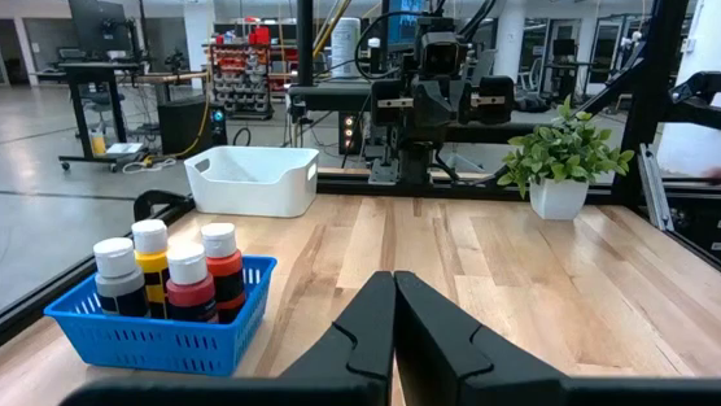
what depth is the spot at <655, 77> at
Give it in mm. 648 millimeters
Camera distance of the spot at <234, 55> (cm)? 442.6 centimeters
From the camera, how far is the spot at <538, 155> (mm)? 610 millimeters
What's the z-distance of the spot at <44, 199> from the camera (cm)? 327.4 centimeters
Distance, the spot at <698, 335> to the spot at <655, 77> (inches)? 17.2 inches
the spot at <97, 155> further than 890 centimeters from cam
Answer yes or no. No
